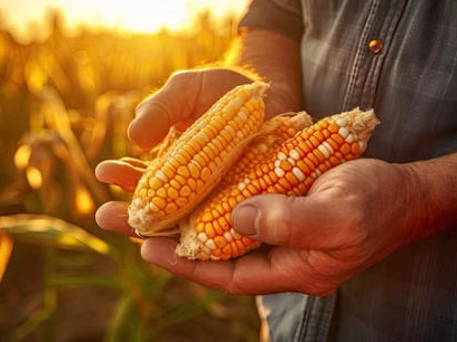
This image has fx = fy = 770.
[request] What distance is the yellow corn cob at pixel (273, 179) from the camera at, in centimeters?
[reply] about 48.0 cm
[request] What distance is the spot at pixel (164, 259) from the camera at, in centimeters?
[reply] about 48.1 cm
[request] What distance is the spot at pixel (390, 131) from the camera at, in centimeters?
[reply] about 48.6 cm
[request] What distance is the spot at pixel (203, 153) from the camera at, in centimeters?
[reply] about 49.8 cm
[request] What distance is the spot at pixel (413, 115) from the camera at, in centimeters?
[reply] about 47.2 cm
